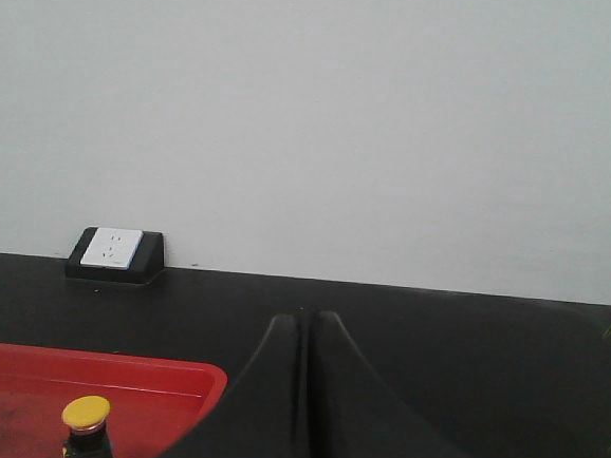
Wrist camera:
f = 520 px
How far off is the surface at x=322, y=385 from the surface at x=80, y=293? I need it in metres. No need to be exact. Just the number.
Answer:
0.87
Taking 2 m as the threshold, is the surface at x=65, y=364 beyond it from the camera? Write 1 for yes and 0 for no.
Answer:
0
What distance is the surface at x=400, y=237 from the camera at? I need it in metres. No need to be exact. Just the number.
Answer:
0.92
From the camera, how far is the surface at x=130, y=89? I need it in metres. No need to be exact. Just the number.
Answer:
0.90
For this image, determine the depth of the surface at x=167, y=417. I need it in metres. No need to be exact. Just the number.
Answer:
0.57
I'd like to know which is nearer the camera: the surface at x=26, y=215 or the surface at x=322, y=385.
Answer:
surface at x=322, y=385
Has the surface at x=80, y=293 got more than 1.2 m of space between it and the camera? Write 1 for yes and 0 for no.
Answer:
0
